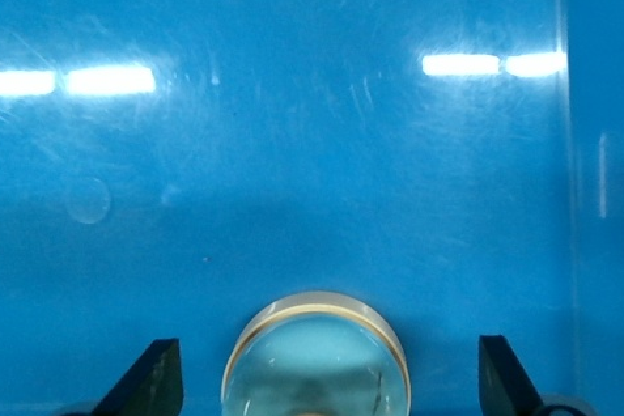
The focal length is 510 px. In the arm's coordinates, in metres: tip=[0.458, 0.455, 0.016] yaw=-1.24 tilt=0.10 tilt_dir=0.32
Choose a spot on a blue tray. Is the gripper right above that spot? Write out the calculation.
Blue tray: pixel (250, 75)
Going straight down, the gripper lands at: (329, 345)
Offset right in the picture ~ -0.026 m
Offset up in the picture ~ 0.089 m
Picture right, in the arm's axes = (cos(yaw), sin(yaw)) = (cos(-1.24), sin(-1.24)) = (0.325, -0.946)
Picture up, in the arm's axes = (-sin(yaw), cos(yaw)) = (0.946, 0.325)
Move = offset right * picture right + offset up * picture up = -0.026 * (0.325, -0.946) + 0.089 * (0.946, 0.325) = (0.076, 0.054) m
New position = tip + move = (0.458, 0.455) + (0.076, 0.054) = (0.534, 0.509) m
Distance to move = sqrt(0.076**2 + 0.054**2) = 0.093 m
Lined up (within 0.02 m)? 0.093 >= 0.02, so no
